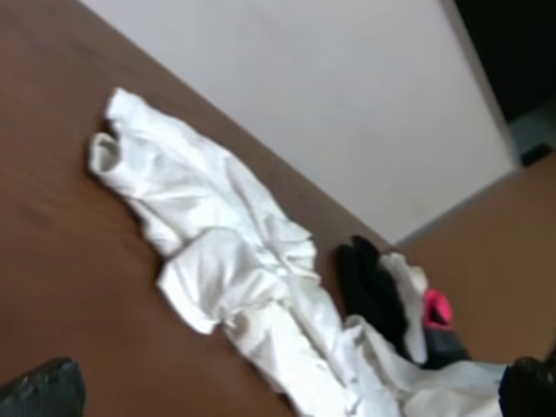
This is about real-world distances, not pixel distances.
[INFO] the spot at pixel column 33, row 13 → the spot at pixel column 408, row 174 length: 745 millimetres
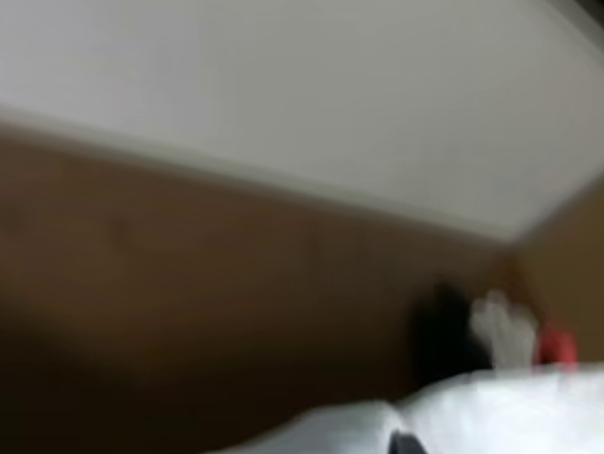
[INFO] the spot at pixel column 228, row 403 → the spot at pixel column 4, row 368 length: 176 millimetres
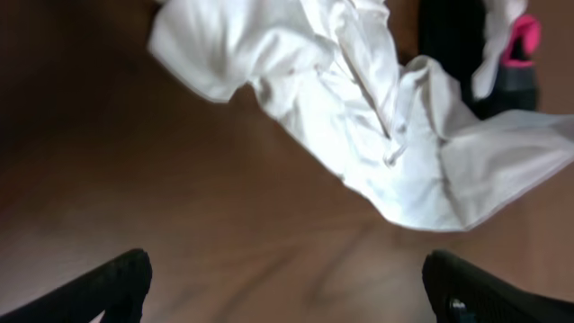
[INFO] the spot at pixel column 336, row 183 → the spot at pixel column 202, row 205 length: 135 millimetres
